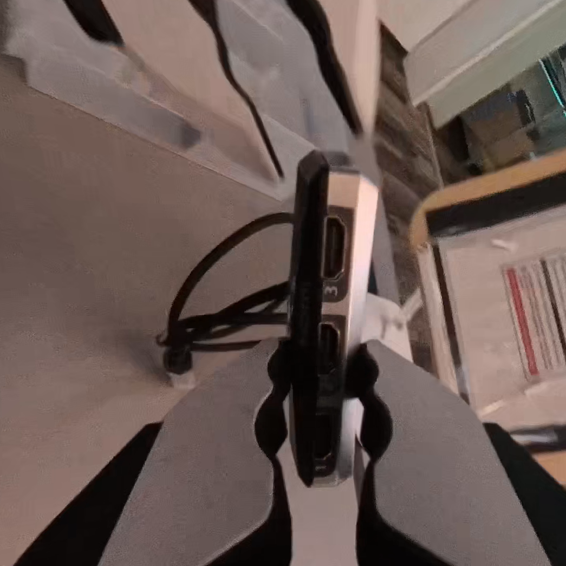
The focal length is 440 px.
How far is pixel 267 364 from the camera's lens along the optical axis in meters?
0.112

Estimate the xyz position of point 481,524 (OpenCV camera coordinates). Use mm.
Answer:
(33, 39, 62)

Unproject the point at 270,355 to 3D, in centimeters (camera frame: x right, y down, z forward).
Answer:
(-0.3, 2.1, 11.7)

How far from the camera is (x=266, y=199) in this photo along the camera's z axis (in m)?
0.557

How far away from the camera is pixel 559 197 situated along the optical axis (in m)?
0.452

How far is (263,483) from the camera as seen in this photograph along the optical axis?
7.5 cm

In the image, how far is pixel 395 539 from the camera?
0.061 m

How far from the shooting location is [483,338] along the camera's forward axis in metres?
0.430

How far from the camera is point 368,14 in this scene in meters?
0.141

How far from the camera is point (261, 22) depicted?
1.942ft

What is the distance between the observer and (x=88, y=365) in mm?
335
